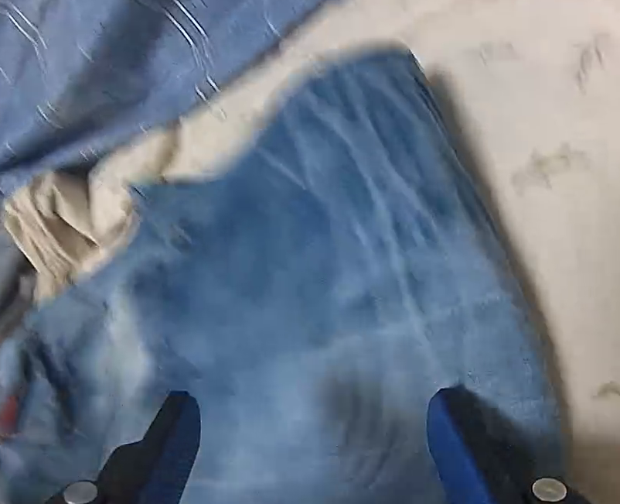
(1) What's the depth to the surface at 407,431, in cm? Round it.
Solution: Approx. 12 cm
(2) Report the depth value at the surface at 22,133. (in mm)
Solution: Approx. 438 mm
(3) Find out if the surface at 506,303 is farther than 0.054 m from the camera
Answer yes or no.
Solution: Yes
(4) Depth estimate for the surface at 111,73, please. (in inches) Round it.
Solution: Approx. 16 in
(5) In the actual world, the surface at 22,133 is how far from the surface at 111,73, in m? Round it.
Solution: Approx. 0.14 m
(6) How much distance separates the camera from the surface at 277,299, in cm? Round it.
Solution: Approx. 17 cm
